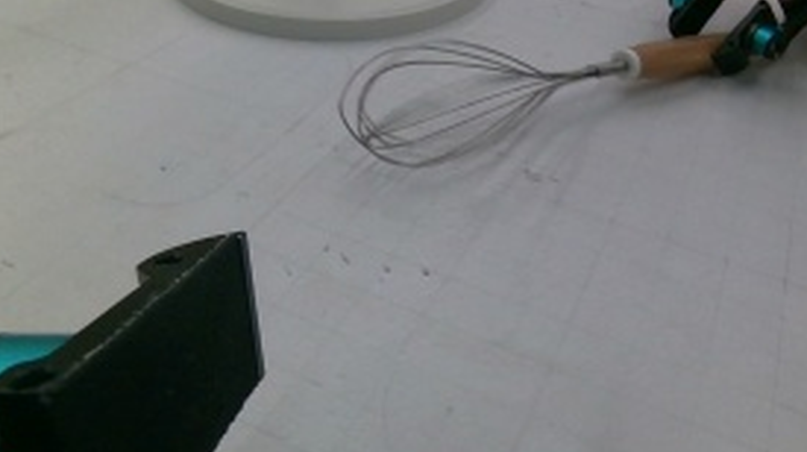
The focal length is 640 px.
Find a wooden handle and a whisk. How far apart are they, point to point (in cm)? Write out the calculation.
Wooden handle: pixel (670, 57), depth: about 34.6 cm
Whisk: pixel (432, 124), depth: about 30.8 cm
Difference in the image plane: about 13.2 cm
Depth difference = 34.6 - 30.8 = 3.8 cm
Distance = sqrt(difference in the image plane^2 + depth difference^2) = sqrt(13.2^2 + 3.8^2) = 13.7 cm
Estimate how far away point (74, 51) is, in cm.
32.3
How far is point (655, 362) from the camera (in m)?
0.219
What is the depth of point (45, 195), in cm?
24.6
